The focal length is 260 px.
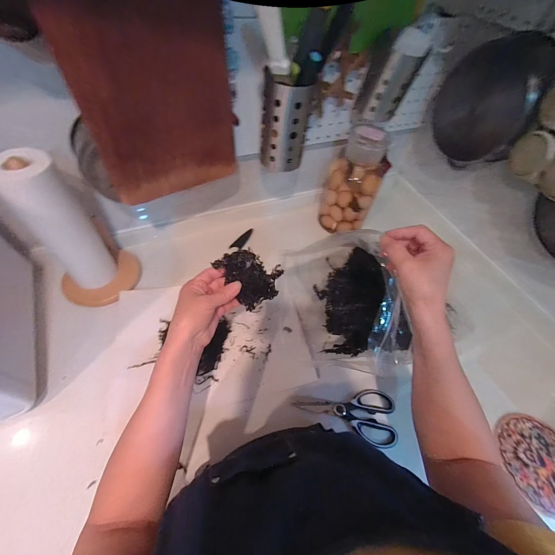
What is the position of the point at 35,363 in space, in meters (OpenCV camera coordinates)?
(-0.466, 0.165, 0.502)

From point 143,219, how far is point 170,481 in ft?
1.91

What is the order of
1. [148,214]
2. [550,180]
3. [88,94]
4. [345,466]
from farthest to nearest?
[148,214]
[550,180]
[88,94]
[345,466]

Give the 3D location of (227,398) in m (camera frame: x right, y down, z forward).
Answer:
(-0.098, 0.235, 0.507)

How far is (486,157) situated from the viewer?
0.64 metres

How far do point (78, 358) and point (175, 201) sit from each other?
0.42 m

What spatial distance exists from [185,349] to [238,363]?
9.51 inches

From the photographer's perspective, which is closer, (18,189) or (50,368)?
(18,189)

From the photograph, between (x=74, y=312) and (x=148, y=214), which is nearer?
(x=74, y=312)

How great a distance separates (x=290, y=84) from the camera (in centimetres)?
44.6

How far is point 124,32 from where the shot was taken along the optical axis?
354 millimetres

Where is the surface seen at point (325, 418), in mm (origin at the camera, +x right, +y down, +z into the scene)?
(90, 265, 488)

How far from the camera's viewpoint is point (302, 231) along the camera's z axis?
790 mm

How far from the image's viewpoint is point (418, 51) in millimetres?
498

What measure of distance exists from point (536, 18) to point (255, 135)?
0.60 metres

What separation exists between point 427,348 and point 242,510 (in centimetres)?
26.0

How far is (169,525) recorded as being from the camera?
220mm

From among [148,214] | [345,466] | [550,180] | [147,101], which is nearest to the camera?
[345,466]

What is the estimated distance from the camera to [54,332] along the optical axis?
0.55 m

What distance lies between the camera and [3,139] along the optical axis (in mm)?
445

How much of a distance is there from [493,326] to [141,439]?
2.921ft

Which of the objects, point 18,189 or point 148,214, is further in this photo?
point 148,214

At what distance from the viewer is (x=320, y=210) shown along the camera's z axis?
0.77 meters
